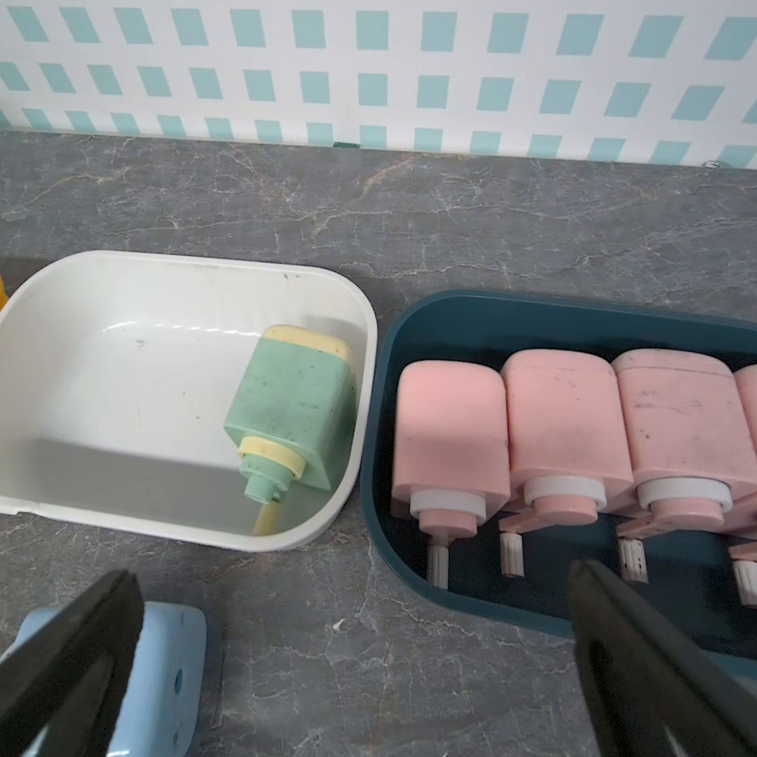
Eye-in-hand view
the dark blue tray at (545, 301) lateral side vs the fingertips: right
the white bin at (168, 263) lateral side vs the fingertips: left
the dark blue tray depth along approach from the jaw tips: 7.4 in
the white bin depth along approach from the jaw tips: 9.2 in
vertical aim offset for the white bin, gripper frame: 0.3 in up
